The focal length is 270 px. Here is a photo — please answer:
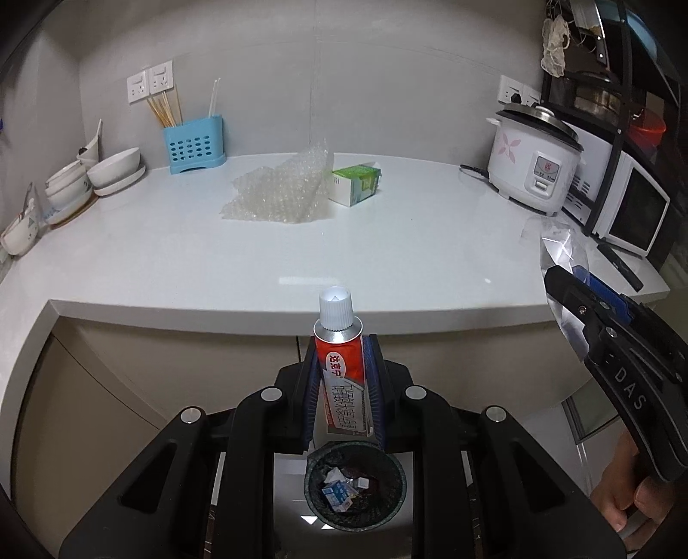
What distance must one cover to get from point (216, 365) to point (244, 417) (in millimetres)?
324

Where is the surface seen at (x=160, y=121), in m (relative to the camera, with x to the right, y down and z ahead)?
(-0.460, -0.411, 0.460)

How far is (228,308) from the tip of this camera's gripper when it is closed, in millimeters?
155

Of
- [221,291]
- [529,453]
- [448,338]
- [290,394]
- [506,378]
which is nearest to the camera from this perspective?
[529,453]

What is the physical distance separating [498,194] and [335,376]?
628 mm

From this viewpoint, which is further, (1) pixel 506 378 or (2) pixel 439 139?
(2) pixel 439 139

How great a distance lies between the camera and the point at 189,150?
1.729ft

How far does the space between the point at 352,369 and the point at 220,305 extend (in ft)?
0.605

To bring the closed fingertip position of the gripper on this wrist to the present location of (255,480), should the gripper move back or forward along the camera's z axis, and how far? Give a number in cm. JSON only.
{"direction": "back", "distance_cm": 8.9}

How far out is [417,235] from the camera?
35.0cm

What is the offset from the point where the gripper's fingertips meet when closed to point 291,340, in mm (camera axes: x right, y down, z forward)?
(-58, 31, 169)

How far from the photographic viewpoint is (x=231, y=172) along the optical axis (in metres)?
0.533

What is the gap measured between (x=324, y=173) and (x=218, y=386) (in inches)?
15.13

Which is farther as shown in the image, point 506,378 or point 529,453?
point 506,378

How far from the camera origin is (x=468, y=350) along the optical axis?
13.54 inches

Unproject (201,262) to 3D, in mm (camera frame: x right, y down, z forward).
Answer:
(-169, -25, 288)

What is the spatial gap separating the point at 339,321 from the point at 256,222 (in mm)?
304

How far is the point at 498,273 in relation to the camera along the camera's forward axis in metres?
0.300

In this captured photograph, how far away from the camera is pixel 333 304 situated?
0.094 metres

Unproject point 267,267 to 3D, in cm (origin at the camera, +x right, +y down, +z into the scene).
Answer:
(-8.3, -1.7, 28.6)

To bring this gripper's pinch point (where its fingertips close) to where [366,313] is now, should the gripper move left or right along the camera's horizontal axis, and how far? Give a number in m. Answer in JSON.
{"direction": "right", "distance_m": 0.024}

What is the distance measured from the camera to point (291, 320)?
25.0 centimetres

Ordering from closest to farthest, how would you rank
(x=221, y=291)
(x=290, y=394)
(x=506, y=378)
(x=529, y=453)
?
(x=529, y=453) < (x=290, y=394) < (x=221, y=291) < (x=506, y=378)

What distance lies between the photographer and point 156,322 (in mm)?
246

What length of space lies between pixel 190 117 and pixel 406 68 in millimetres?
581

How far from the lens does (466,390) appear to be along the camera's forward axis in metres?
0.454

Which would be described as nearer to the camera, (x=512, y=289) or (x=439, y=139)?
(x=512, y=289)
